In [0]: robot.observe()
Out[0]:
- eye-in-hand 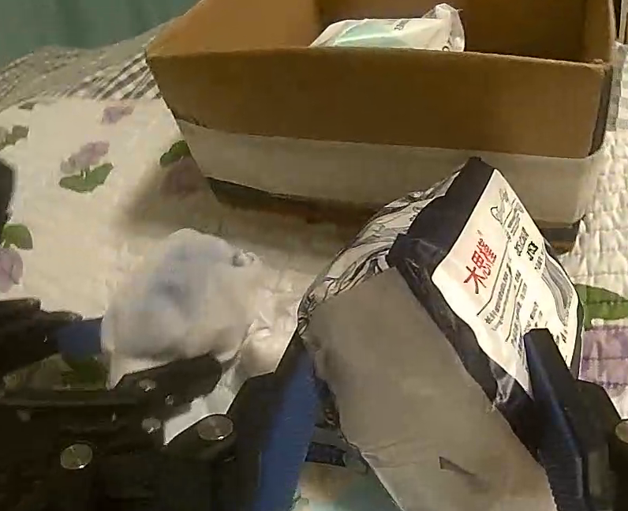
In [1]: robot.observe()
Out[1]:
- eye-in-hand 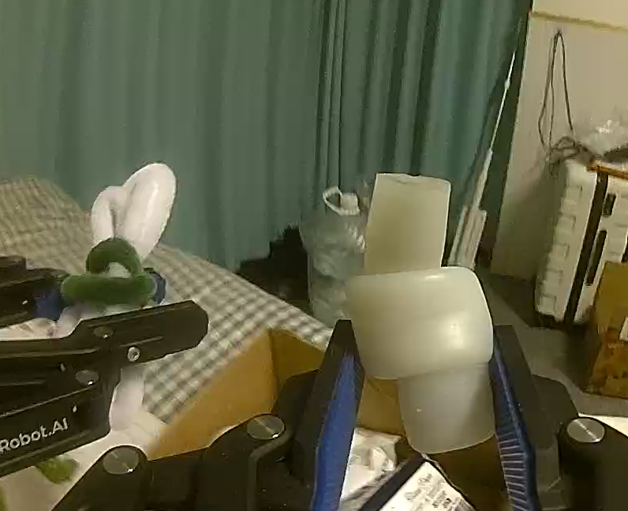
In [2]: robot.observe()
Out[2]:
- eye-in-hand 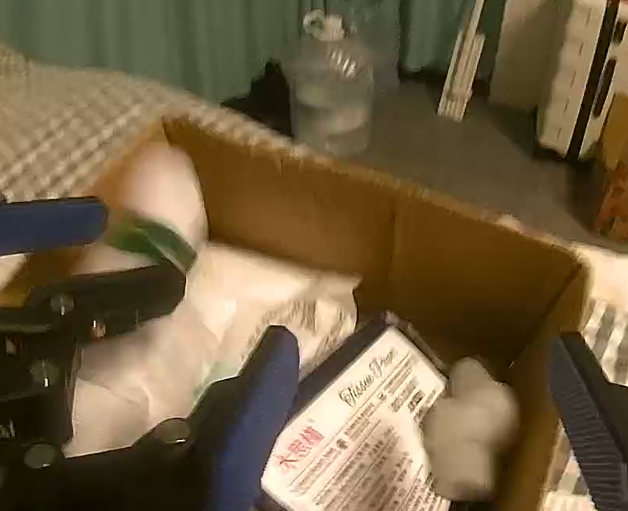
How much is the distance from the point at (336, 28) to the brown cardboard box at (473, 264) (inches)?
52.1
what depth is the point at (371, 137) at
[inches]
66.1
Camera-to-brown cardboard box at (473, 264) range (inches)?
8.0
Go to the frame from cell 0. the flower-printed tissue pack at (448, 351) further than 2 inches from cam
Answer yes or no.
yes
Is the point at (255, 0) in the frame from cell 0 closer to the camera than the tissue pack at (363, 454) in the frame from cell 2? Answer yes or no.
no
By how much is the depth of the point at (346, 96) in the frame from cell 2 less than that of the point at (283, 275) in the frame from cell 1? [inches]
21.3
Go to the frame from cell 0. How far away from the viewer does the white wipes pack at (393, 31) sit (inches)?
10.6
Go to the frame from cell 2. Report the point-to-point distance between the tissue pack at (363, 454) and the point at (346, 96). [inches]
55.4
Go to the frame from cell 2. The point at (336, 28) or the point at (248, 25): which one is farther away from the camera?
point at (248, 25)
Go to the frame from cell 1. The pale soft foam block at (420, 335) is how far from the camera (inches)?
3.8
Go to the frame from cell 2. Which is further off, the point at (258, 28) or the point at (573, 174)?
point at (258, 28)
